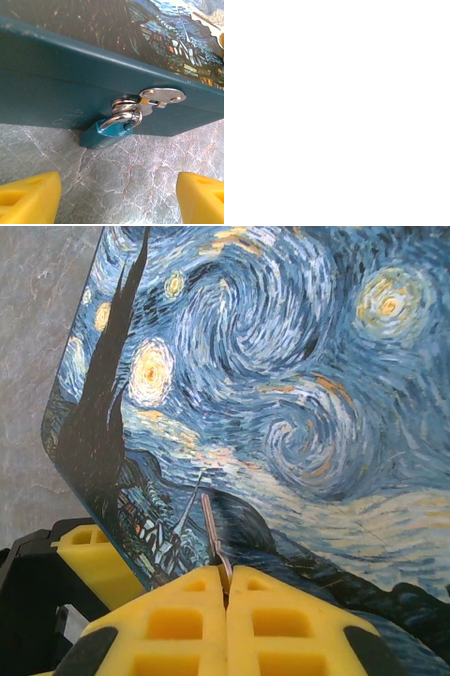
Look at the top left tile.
right shift needed to reach the metal hasp @ (163, 95)? Answer in JSON.
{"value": true}
How much space is there between your fingertips and the small teal padlock @ (108, 133), in centimeters? Answer in JSON.
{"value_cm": 2.5}
In the end effector frame, what up/down move lines me up with the metal hasp @ (163, 95), in centimeters? Answer in JSON. Use signs: + is up.
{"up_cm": 4.6}
